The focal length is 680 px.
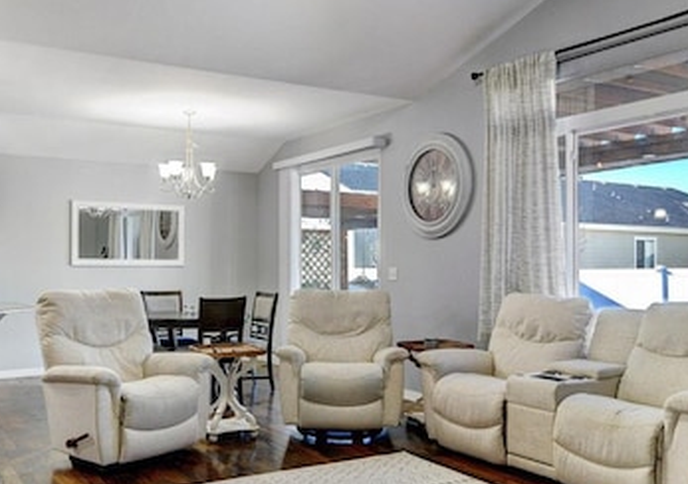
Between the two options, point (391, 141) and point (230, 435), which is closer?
point (230, 435)

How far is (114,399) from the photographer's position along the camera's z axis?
353 centimetres

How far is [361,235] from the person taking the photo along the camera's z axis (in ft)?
23.0

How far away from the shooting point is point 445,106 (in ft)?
18.6

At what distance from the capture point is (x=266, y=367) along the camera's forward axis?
545 cm

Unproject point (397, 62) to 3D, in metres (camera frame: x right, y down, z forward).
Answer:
(0.39, -1.35, 5.34)

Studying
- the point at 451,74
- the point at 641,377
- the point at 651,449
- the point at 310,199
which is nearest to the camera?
the point at 651,449

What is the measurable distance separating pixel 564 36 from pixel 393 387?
2.57 m

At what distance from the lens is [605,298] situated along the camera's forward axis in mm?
4733

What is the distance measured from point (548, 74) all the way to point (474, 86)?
0.76 metres

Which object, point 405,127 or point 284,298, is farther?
point 284,298

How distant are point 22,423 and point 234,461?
1.84 metres

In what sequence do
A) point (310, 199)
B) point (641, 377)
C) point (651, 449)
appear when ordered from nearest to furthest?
1. point (651, 449)
2. point (641, 377)
3. point (310, 199)

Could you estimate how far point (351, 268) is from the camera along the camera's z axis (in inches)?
280

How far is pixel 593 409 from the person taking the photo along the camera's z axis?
335 centimetres

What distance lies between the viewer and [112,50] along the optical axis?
14.8 ft

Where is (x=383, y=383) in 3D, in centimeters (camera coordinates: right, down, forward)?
(25, 91, 434)

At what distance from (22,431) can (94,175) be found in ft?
12.0

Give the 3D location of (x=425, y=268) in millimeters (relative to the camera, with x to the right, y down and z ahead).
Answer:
(675, 236, 5860)

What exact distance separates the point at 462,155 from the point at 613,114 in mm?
1222

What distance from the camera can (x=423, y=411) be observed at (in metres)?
4.56

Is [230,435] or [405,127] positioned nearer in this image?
[230,435]

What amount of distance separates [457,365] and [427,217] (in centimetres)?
179
